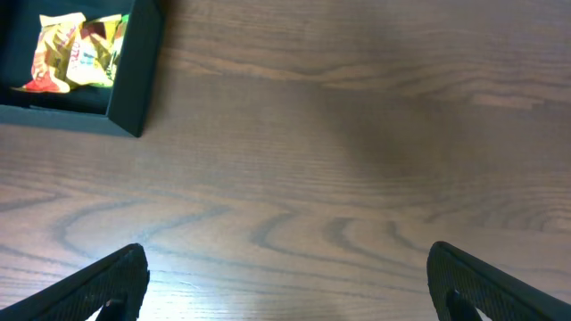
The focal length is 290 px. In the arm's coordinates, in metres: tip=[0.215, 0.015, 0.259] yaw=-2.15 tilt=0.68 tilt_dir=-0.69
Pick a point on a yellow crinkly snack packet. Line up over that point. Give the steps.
Yellow crinkly snack packet: pixel (60, 27)
Spot straight below the gripper: (263, 241)
Offset right in the image ≈ -0.253 m
Offset up in the image ≈ 0.248 m
Image right, in the arm's axes = (cos(yaw), sin(yaw)) = (cos(-2.15), sin(-2.15)) = (-0.547, -0.837)
Image up, in the arm's axes = (-sin(yaw), cos(yaw)) = (0.837, -0.547)
Move = offset right · image right + offset up · image up = -0.253 · (-0.547, -0.837) + 0.248 · (0.837, -0.547) = (0.346, 0.076) m
Target = tip + move = (0.215, 0.015) + (0.346, 0.076) = (0.561, 0.091) m
Distance to move = √(0.346² + 0.076²) = 0.354 m
Lined up before the move (within 0.02 m)? 0.354 ≥ 0.02, so no
